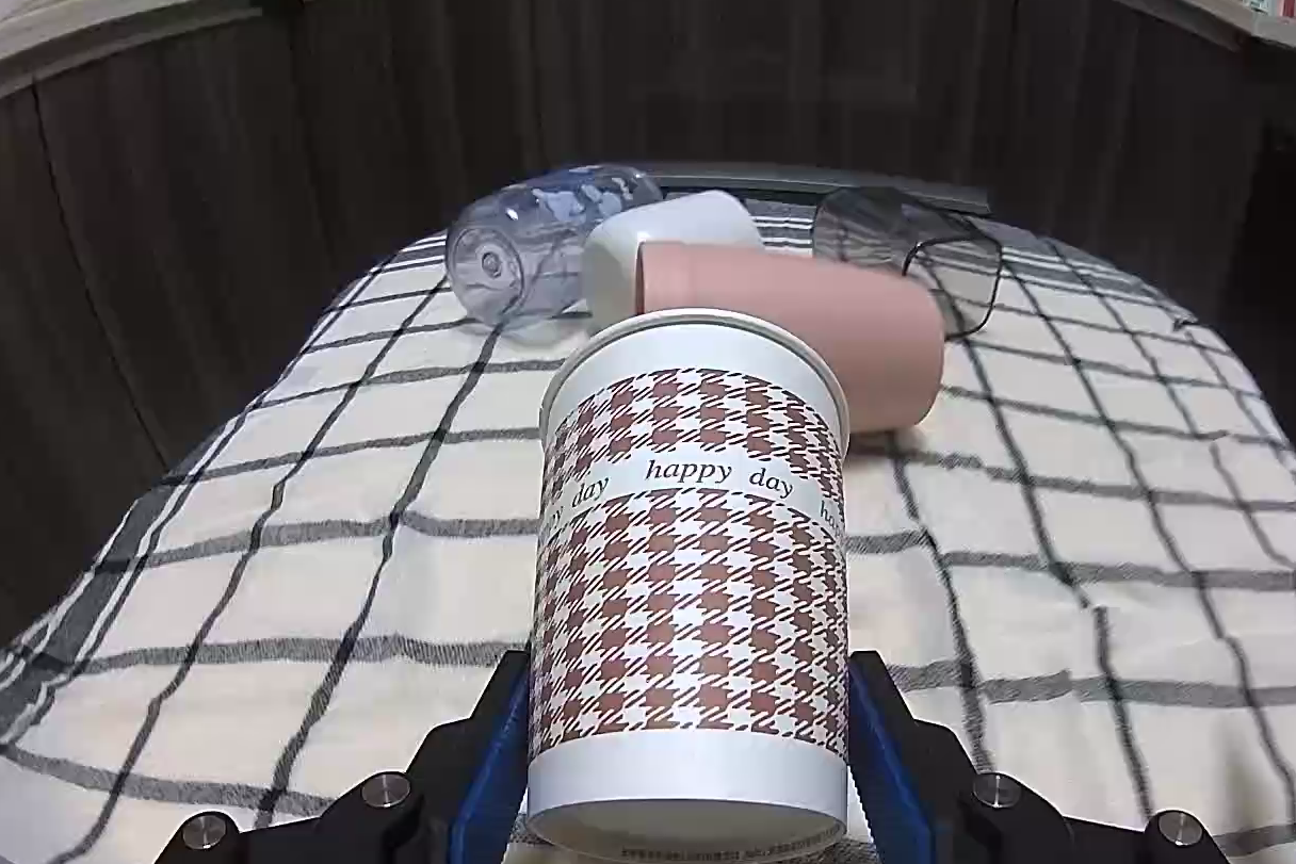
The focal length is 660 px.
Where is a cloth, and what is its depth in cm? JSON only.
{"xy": [1102, 573], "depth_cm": 19.1}
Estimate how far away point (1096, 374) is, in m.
0.29
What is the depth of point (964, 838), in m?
0.07
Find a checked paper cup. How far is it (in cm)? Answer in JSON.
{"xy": [687, 631], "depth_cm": 9.0}
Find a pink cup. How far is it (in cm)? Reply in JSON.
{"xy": [871, 323], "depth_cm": 20.9}
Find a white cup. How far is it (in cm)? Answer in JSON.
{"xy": [711, 217], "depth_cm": 26.5}
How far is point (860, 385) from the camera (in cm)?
21.4
